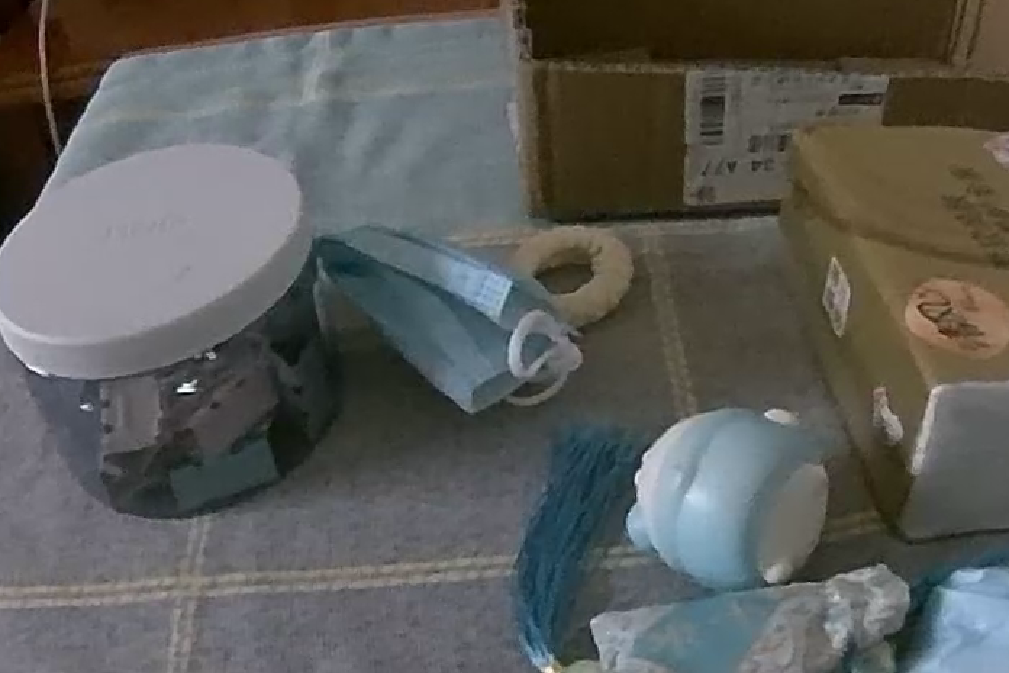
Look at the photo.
between the white-lidded jar and the pale blue round toy, the smaller one irl is the pale blue round toy.
Toward the blue face mask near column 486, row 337, the pale blue round toy must move in the image in this vertical direction: up.
Which way the blue tassel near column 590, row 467 moves to reach the white-lidded jar, left or right in the image: left.
